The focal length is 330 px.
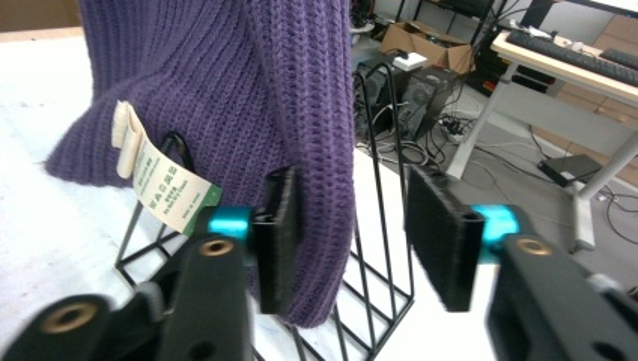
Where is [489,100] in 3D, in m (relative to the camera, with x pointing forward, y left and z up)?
(1.563, -0.821, 0.385)

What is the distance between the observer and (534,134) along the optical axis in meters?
2.132

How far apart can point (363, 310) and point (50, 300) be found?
231 mm

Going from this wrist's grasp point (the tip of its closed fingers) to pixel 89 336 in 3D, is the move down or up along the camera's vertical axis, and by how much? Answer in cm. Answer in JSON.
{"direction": "down", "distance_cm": 1.6}

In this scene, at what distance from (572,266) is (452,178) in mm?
1539

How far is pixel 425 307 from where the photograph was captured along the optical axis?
28.4 centimetres

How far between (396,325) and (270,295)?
0.217 meters

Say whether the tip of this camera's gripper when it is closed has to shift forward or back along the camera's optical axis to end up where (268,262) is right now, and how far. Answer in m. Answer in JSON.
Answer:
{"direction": "back", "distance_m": 0.035}

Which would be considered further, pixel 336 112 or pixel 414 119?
pixel 414 119

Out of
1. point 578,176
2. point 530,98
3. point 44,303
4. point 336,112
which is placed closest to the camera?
point 336,112

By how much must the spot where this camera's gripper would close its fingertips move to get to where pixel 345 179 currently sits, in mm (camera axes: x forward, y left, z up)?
(9, -1, 7)

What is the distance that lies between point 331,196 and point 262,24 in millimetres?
65

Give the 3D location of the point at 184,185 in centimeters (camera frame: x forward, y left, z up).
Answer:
(12.7, 5.2, -0.2)

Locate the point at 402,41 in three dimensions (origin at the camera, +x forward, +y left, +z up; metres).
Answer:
(2.507, -0.644, 1.067)

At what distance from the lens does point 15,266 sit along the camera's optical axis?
0.242 m

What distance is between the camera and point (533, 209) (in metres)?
1.506

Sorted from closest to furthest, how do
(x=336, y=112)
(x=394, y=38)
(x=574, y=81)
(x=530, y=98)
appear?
(x=336, y=112), (x=574, y=81), (x=530, y=98), (x=394, y=38)

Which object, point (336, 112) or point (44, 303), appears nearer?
point (336, 112)

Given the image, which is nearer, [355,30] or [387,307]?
[387,307]

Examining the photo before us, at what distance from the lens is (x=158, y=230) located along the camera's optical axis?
0.289m

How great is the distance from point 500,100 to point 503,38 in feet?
1.401

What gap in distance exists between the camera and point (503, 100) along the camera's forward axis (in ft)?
5.070

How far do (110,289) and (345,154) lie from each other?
22.5cm

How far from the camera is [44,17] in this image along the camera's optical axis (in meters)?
1.503

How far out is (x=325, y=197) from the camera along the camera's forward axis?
0.396ft

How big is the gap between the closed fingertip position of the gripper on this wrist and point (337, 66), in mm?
46

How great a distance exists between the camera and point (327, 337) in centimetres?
24.7
